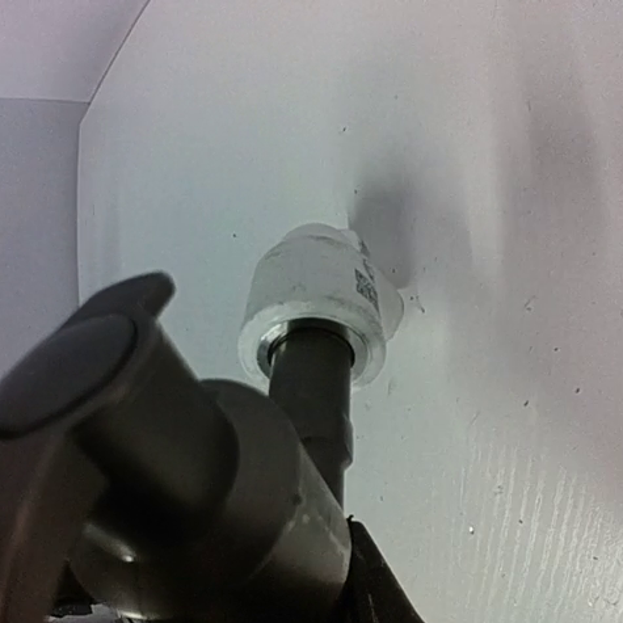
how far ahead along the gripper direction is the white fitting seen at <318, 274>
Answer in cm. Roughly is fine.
4 cm.
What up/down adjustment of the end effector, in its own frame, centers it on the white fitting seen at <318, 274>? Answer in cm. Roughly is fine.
5 cm up.
